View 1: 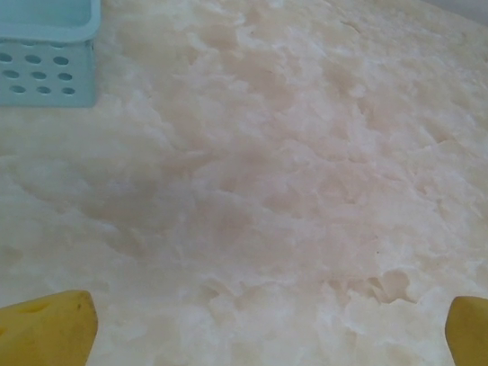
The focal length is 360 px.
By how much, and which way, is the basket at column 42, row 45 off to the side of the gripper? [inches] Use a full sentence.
The horizontal offset in the image from the tool tip to the basket at column 42, row 45 is 5.1 inches left.

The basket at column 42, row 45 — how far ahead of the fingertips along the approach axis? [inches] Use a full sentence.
The forward distance from the fingertips along the gripper's axis to the basket at column 42, row 45 is 5.5 inches.

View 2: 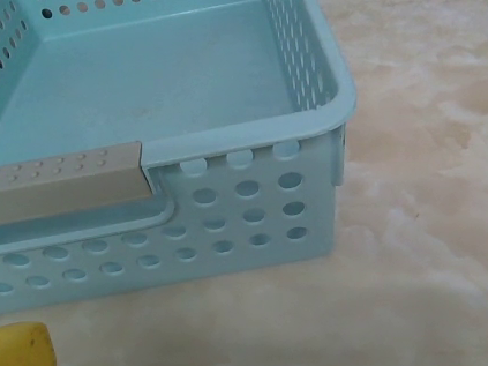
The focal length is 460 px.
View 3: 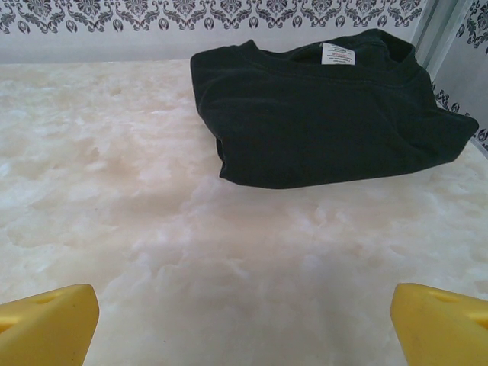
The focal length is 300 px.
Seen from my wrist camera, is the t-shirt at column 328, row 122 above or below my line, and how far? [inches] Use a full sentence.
The gripper-frame vertical offset from the gripper line to the t-shirt at column 328, row 122 comes out to 0.6 inches up.

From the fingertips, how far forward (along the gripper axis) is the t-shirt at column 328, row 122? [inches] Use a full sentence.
Depth-wise, along the approach, the t-shirt at column 328, row 122 lies in front of the fingers by 6.3 inches.

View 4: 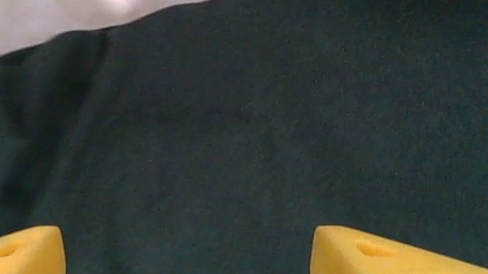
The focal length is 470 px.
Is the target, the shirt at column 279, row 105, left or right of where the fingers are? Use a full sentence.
Compared with the jaws, the shirt at column 279, row 105 is off to the right.

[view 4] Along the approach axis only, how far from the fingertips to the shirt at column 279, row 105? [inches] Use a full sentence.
Ignoring sideways offset, the shirt at column 279, row 105 is ahead of the fingertips along the gripper's axis by 3.9 inches.

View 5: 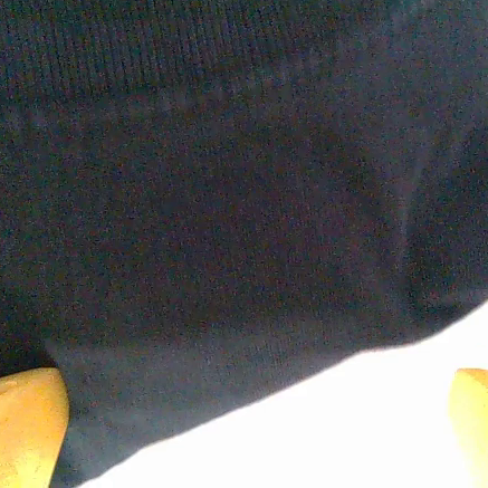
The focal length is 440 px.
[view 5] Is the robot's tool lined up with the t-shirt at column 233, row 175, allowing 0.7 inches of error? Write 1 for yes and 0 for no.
0

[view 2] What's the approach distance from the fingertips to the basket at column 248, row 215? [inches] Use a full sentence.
Along the gripper's pointing direction, the basket at column 248, row 215 lies ahead of the fingertips by 2.8 inches.

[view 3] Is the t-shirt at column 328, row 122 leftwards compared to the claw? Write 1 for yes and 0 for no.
0

